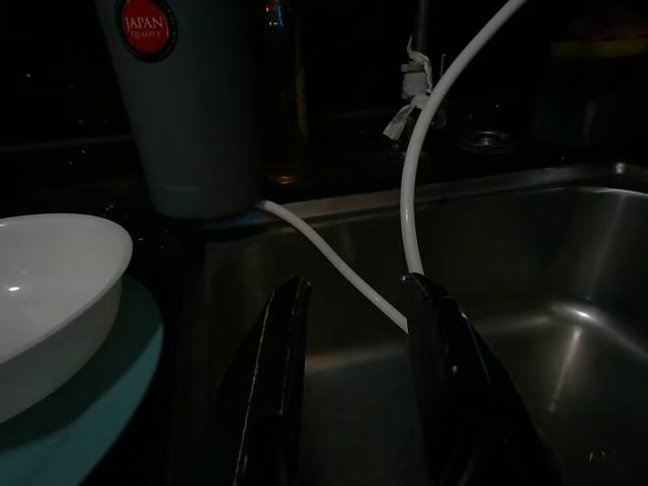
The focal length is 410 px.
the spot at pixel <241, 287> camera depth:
37.0 cm
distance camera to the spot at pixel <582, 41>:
45.8 cm
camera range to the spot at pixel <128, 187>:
43.7 cm
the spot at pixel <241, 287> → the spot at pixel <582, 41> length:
45.6 cm
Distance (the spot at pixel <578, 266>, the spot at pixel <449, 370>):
50.1 cm
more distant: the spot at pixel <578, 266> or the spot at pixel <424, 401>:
The spot at pixel <578, 266>
